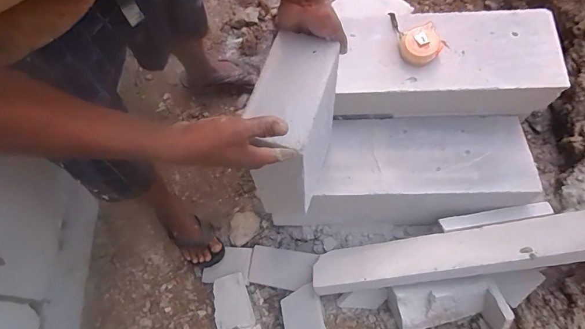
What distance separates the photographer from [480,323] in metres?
0.90

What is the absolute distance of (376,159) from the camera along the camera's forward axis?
866 millimetres

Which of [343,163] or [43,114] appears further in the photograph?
[343,163]

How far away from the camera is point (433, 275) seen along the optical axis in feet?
2.68

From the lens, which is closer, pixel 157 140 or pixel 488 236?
pixel 157 140

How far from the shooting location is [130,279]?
3.427ft

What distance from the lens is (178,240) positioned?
1070mm

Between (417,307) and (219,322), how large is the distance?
51.7 centimetres

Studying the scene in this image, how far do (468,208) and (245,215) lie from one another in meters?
0.61

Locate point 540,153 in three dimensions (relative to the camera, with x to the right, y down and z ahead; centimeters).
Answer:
(66.9, -2.9, 102.0)

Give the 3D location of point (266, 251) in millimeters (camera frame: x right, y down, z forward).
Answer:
(-71, 243, 1017)

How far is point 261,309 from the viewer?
100.6 centimetres

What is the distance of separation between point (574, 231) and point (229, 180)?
884 millimetres

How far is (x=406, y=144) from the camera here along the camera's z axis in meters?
0.89

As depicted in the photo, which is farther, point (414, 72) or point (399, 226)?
point (399, 226)

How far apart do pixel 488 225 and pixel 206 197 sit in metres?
0.78

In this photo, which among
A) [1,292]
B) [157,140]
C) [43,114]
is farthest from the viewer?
[1,292]

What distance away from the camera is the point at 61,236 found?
87.0 cm

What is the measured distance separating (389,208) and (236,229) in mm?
446

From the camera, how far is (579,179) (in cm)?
87.9

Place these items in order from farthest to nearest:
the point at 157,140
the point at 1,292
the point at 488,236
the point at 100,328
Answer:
the point at 100,328 > the point at 488,236 > the point at 1,292 > the point at 157,140

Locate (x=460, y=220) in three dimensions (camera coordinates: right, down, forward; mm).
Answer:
(397, 134, 883)

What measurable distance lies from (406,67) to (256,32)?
0.76 metres
